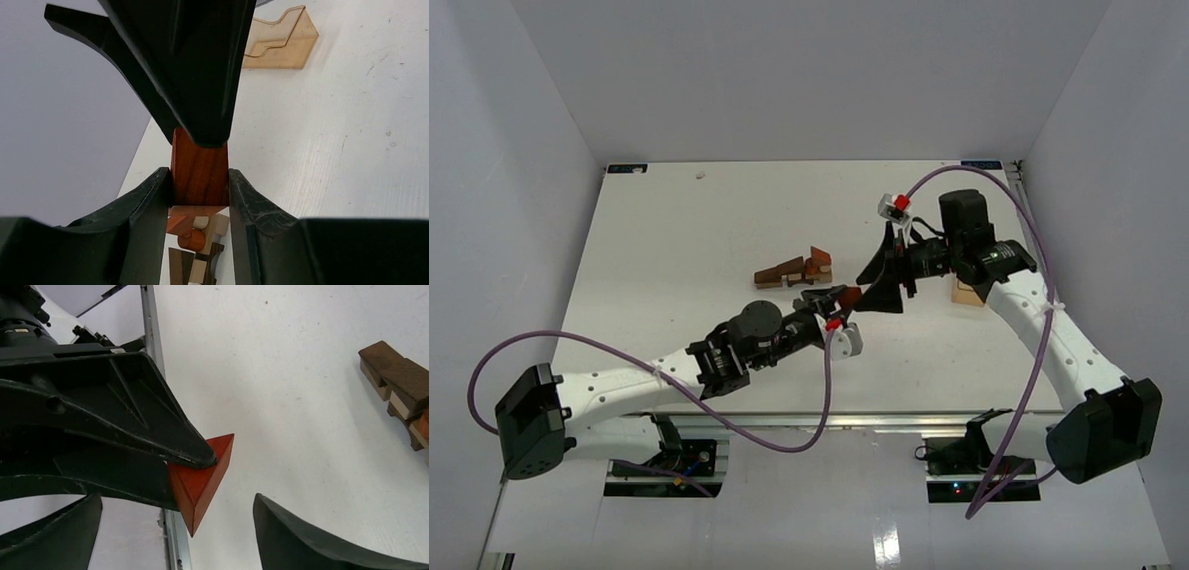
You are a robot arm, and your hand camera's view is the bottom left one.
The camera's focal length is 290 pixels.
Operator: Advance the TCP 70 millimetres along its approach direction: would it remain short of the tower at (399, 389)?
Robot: yes
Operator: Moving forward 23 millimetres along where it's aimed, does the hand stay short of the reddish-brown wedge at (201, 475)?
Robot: no
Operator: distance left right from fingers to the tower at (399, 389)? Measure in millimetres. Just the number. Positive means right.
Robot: 212
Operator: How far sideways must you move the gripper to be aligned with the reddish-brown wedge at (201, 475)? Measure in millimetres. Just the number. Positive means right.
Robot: 12
